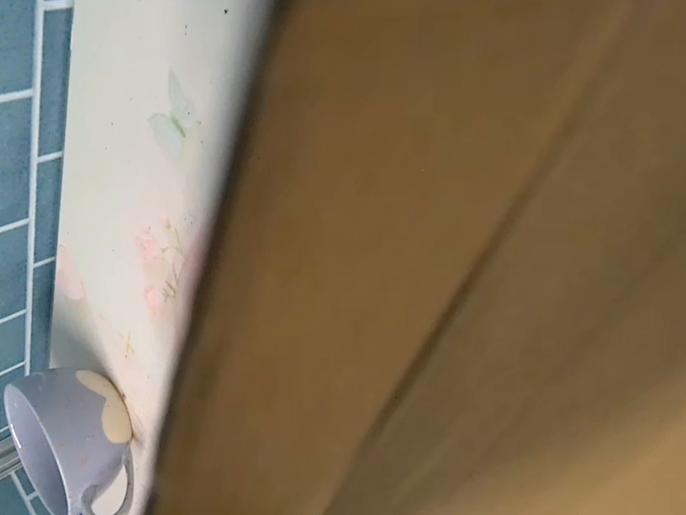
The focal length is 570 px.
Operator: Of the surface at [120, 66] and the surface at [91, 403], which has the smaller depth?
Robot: The surface at [120, 66].
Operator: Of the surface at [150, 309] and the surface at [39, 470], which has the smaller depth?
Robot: The surface at [150, 309].
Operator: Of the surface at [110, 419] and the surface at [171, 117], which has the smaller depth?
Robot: The surface at [171, 117].
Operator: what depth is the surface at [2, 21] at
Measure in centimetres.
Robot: 33.9 cm.
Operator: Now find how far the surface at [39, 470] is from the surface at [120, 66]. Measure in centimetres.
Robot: 35.6 cm.
